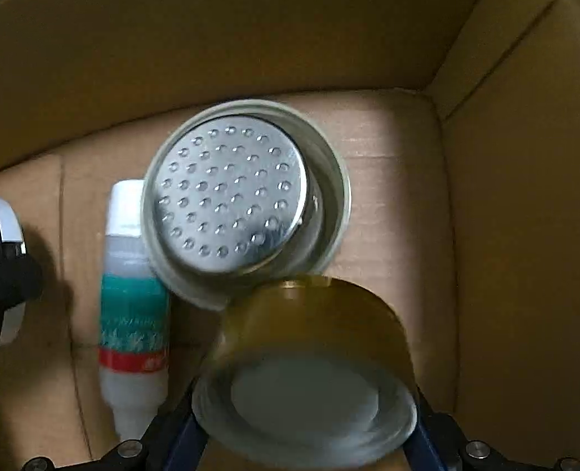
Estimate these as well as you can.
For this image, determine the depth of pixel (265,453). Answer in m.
0.080 metres

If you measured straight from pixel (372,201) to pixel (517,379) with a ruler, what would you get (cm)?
10.2 centimetres

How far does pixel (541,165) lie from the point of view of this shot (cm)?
8.5 centimetres

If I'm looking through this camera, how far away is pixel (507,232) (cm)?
11.0 centimetres

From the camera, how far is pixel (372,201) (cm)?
15.8 centimetres

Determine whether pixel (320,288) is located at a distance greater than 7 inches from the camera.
no

